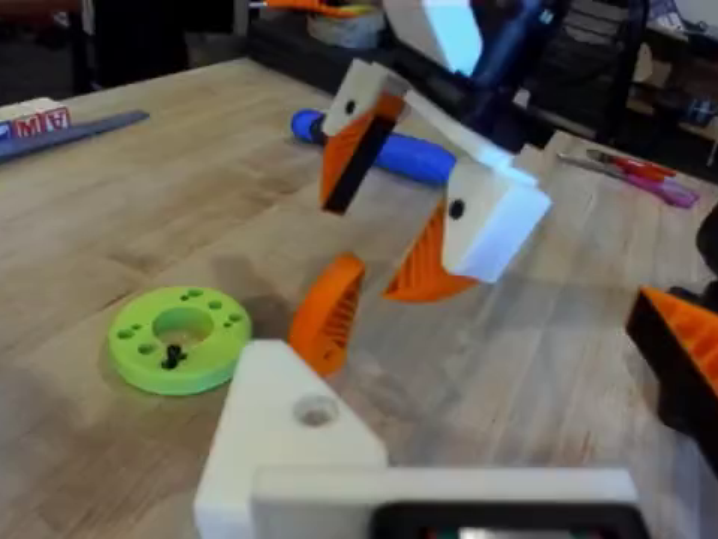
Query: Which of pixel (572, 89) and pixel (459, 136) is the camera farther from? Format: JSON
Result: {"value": "pixel (572, 89)"}
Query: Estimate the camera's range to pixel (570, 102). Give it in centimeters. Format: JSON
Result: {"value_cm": 164.1}
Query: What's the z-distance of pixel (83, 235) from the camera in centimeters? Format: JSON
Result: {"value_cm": 45.4}
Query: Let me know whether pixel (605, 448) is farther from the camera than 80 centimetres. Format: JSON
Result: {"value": false}
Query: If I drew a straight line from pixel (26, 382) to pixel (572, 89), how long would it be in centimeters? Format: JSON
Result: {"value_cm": 166.3}
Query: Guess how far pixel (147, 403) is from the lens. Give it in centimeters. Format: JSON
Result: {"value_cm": 33.2}
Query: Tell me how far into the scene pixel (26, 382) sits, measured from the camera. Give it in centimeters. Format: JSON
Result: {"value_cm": 33.1}
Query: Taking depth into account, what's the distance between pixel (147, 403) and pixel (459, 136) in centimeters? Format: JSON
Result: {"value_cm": 23.8}
